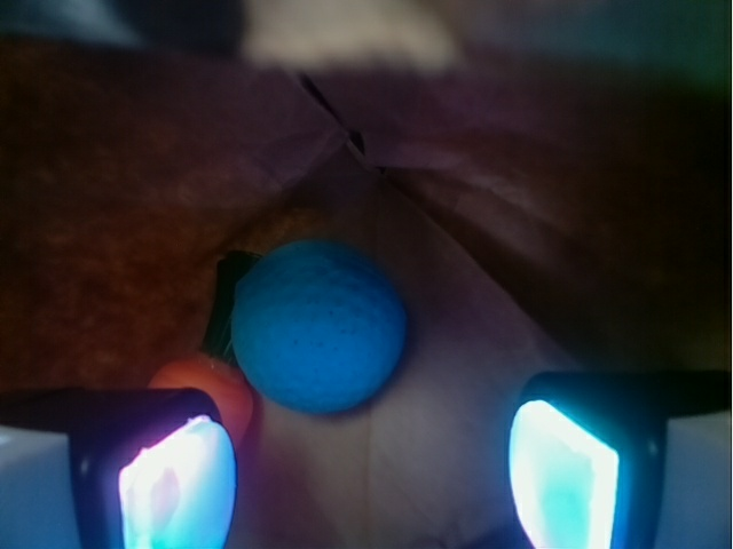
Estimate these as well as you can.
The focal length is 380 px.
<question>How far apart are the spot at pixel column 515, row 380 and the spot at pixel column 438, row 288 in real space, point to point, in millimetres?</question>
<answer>Approx. 28 mm</answer>
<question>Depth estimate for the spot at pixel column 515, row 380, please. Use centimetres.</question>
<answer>Approx. 8.6 cm</answer>
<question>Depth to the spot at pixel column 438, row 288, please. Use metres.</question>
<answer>Approx. 0.097 m</answer>
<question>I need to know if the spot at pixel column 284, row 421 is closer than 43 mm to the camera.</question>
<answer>Nope</answer>
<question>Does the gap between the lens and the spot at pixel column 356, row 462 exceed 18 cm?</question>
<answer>Nope</answer>
